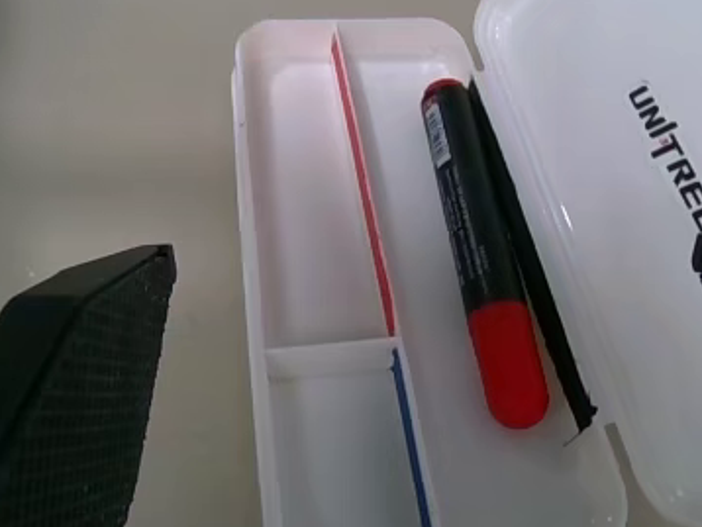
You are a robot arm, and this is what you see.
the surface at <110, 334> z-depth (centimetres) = 8
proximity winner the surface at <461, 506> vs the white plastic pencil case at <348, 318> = surface at <461, 506>
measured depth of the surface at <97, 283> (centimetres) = 8
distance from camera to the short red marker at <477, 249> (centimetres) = 23
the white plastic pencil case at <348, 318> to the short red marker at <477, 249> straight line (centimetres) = 4
